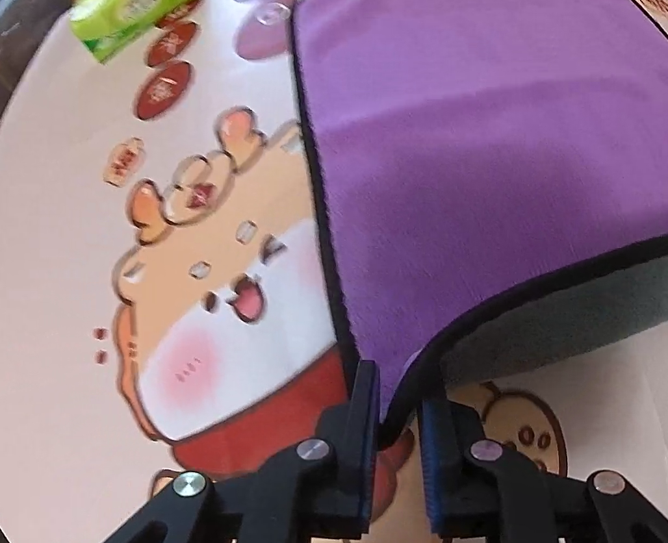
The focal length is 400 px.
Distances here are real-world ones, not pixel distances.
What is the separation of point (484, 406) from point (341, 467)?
0.323ft

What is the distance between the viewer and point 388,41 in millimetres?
227

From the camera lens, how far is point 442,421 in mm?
86

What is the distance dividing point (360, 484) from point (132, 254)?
20.2 cm

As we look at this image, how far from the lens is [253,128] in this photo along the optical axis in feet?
0.756

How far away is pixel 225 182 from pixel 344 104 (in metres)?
0.081

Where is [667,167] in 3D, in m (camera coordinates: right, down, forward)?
(0.182, -0.060, 0.159)

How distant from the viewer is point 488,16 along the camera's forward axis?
220mm

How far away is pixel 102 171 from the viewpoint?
256 millimetres

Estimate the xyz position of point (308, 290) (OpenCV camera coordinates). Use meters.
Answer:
(-0.012, 0.009, 0.187)

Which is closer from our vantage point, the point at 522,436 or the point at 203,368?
the point at 522,436

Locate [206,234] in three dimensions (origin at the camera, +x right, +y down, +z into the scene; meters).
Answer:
(-0.070, -0.020, 0.211)

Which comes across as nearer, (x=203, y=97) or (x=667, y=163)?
(x=667, y=163)

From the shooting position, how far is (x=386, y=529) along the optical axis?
14.4cm

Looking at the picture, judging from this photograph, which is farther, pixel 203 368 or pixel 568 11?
pixel 568 11

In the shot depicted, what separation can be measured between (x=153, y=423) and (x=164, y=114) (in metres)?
0.207

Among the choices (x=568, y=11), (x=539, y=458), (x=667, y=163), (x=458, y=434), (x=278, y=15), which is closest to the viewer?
(x=458, y=434)

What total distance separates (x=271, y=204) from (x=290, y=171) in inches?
0.83

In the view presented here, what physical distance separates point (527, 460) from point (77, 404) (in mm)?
241

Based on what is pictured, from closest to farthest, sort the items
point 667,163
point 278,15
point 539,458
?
point 539,458 → point 667,163 → point 278,15

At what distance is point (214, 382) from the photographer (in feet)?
0.599

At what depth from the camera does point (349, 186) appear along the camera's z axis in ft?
0.640

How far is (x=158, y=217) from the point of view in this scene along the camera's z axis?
0.225 meters
